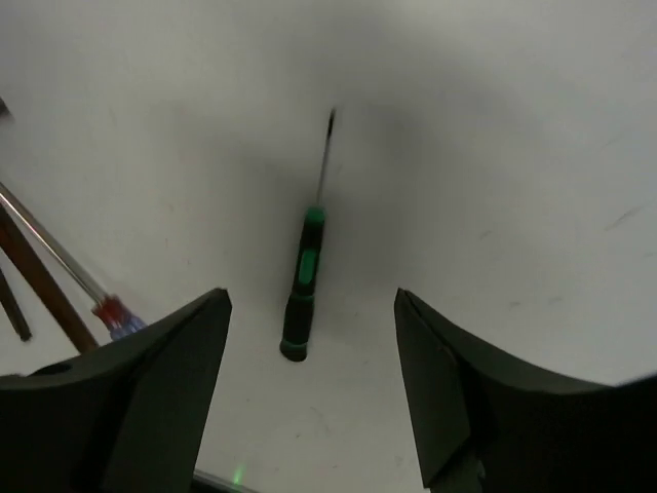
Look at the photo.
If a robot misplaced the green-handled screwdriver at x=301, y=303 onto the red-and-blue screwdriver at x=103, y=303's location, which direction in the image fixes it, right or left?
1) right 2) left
1) right
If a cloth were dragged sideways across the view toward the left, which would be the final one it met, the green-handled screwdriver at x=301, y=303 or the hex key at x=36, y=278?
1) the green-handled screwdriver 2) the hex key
2) the hex key
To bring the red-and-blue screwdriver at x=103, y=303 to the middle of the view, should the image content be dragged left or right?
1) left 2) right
2) right
